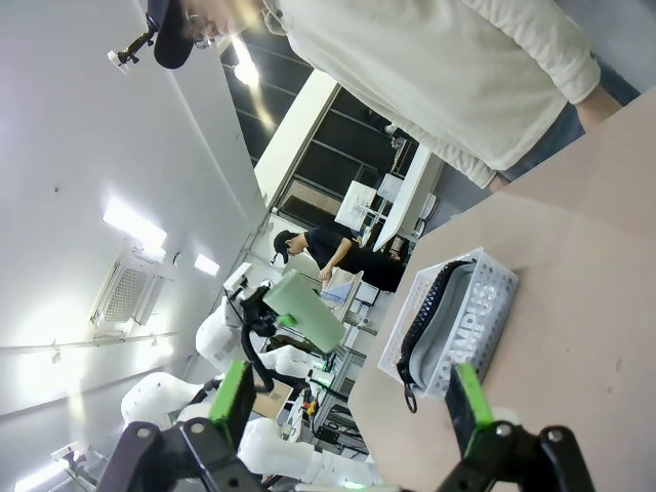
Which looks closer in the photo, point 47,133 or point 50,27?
point 50,27

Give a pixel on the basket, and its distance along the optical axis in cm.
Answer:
[482, 329], 46.5 cm

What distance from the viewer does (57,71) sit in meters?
1.70

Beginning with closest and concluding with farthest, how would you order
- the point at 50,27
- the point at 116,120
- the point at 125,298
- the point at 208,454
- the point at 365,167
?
the point at 208,454, the point at 50,27, the point at 116,120, the point at 125,298, the point at 365,167

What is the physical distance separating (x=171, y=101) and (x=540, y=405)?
3402 mm

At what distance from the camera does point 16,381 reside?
7.322ft

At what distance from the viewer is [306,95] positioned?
5.09m

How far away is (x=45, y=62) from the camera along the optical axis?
1.57 metres

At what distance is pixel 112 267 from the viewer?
311.5 cm

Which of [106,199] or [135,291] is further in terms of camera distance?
[135,291]

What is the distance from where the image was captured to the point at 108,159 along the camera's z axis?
254.8 cm

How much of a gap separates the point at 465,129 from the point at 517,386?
0.45 meters

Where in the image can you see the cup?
(305, 310)

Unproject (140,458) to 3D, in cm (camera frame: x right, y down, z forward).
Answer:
(-4.8, 5.3, 8.1)

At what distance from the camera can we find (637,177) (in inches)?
10.92

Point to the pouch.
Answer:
[436,324]

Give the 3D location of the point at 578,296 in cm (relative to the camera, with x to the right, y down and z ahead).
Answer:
(28.0, 4.3, 33.9)

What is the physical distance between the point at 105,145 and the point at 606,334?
304.6 centimetres

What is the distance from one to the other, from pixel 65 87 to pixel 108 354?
2.79 m

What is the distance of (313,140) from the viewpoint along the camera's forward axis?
5267 millimetres
